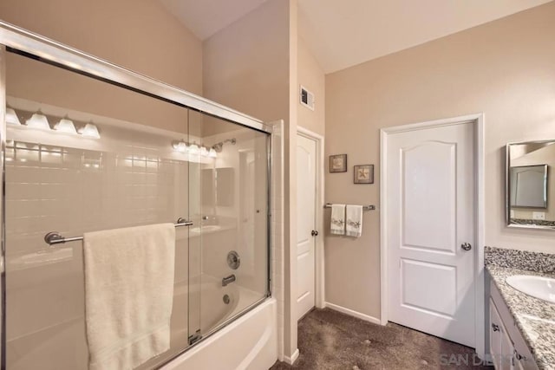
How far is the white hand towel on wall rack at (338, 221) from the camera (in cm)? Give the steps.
Opposite edges: (338, 204), (337, 235)
Physical size ~ 34.3 cm
Size in pixels = sqrt((338 - 337)**2 + (235 - 204)**2) = 31 px
Focal length ~ 220 px
Distance from the camera = focal length * physical size / size in pixels = 220 * 34.3 / 31 = 243.4 cm
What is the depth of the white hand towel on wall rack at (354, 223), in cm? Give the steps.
Opposite edges: (354, 204), (353, 237)
Physical size ~ 34.2 cm
Size in pixels = sqrt((354 - 353)**2 + (237 - 204)**2) = 33 px
Distance from the camera = focal length * physical size / size in pixels = 220 * 34.2 / 33 = 228.0 cm
